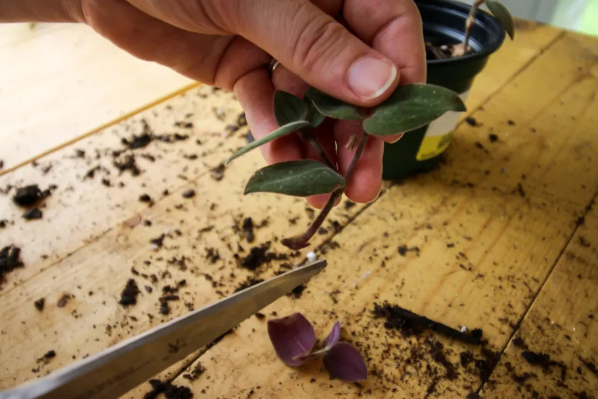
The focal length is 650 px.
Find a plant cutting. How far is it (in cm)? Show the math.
Pixel: (324, 172)
Edges: (246, 191), (443, 87)
Size in pixels = sqrt((443 - 246)^2 + (191 - 87)^2) = 223 px
True size ≈ 6.4 cm
Depth = focal length * true size / size in pixels = 650 * 6.4 / 223 = 18.7 cm
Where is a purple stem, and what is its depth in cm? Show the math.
Pixel: (327, 207)
Edges: (295, 249), (367, 134)
Size in pixels = sqrt((367 - 295)^2 + (249 - 134)^2) = 136 px
True size ≈ 4.3 cm
Depth = focal length * true size / size in pixels = 650 * 4.3 / 136 = 20.6 cm
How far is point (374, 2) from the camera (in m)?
0.227
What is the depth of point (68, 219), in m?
0.259
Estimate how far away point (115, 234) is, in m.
0.253
